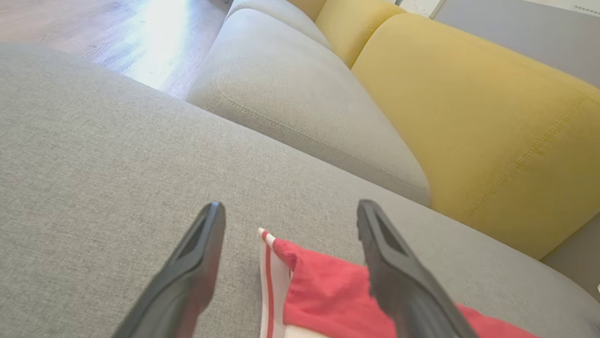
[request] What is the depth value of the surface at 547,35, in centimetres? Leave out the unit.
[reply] 110.8
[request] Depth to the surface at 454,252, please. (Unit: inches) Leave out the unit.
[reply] 16.3
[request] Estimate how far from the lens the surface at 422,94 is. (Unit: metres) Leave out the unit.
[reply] 1.028
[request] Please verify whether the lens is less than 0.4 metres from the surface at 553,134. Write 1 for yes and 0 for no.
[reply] 0
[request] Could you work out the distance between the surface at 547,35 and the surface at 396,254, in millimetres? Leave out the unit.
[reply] 1368
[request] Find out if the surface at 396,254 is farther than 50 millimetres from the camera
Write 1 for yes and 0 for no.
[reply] 1
